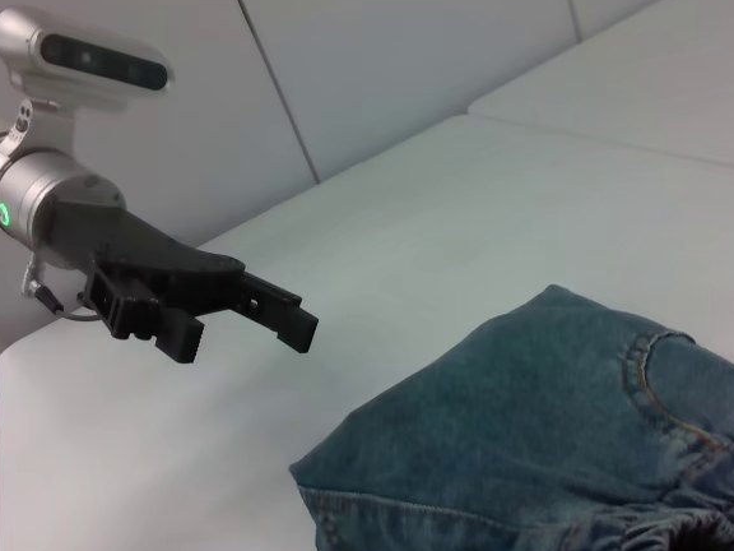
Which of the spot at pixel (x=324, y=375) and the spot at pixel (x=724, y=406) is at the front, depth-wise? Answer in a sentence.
That would be the spot at pixel (x=724, y=406).

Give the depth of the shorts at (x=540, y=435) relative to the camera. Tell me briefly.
Around 0.406 meters.

